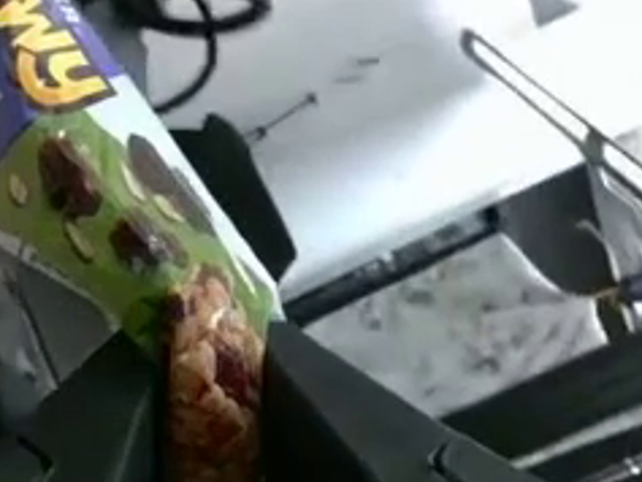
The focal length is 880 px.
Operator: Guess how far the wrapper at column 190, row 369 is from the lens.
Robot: 0.09m
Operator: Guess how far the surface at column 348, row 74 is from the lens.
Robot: 4.30m
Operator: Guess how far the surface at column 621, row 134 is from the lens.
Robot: 4.17m
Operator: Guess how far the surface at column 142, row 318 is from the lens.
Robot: 0.10m
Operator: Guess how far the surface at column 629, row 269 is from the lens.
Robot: 4.33m
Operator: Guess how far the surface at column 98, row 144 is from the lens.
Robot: 0.11m
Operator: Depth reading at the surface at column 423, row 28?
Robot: 4.33m
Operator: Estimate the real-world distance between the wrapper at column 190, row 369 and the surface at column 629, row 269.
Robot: 4.45m
